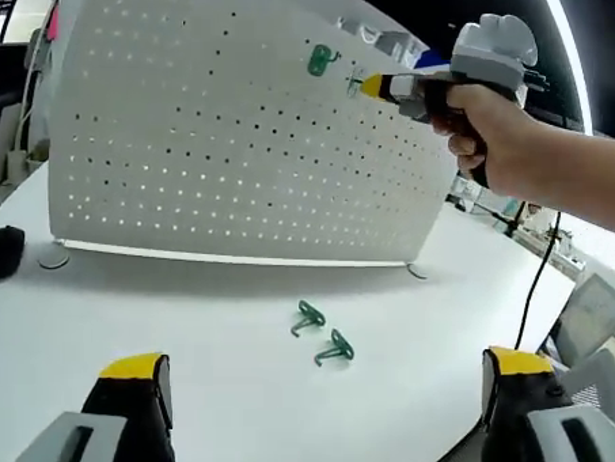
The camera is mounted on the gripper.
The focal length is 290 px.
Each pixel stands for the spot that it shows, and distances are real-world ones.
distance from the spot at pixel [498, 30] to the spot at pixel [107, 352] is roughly 0.45 m
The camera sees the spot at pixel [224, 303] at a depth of 0.34 m.
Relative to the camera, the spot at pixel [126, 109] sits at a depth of 0.26 m.
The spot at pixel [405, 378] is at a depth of 0.31 m.
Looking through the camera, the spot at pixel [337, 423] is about 0.23 m away.
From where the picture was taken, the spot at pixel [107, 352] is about 0.21 m away.
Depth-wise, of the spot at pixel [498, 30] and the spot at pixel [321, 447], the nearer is the spot at pixel [498, 30].
